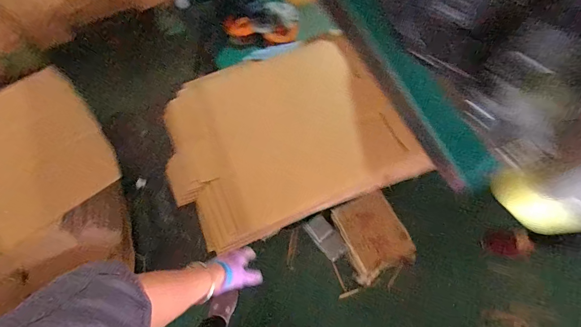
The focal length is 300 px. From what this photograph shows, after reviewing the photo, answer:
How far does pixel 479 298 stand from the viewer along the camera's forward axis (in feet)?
3.48

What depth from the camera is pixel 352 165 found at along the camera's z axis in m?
0.89

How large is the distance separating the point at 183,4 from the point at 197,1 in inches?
2.90

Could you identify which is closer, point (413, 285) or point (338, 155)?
point (338, 155)

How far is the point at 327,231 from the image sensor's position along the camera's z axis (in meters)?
1.24

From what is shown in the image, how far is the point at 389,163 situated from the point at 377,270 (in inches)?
18.43

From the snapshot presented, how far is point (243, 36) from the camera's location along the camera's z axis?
157.6 centimetres

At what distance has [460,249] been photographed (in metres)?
1.11

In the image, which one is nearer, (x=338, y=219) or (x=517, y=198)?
(x=517, y=198)

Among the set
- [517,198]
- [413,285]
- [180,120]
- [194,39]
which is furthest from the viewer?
[194,39]

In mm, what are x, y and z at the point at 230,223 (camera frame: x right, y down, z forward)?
(-163, 163, 826)

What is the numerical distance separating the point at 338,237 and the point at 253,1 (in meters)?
1.19

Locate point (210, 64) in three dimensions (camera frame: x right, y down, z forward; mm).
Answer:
(-432, -538, 1648)

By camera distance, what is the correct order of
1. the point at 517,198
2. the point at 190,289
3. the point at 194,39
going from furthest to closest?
the point at 194,39 > the point at 190,289 > the point at 517,198

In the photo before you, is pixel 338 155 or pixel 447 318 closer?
pixel 338 155

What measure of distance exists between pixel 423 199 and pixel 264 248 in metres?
0.66

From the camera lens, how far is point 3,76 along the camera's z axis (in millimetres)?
1498

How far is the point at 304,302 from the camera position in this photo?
3.901 ft

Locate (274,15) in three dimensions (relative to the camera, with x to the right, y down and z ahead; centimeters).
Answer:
(-8.0, -74.3, 152.4)

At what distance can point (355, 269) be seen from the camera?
116.2cm

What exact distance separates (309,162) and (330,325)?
0.68m

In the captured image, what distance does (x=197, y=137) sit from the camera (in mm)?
883

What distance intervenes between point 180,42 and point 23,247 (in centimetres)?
121.6
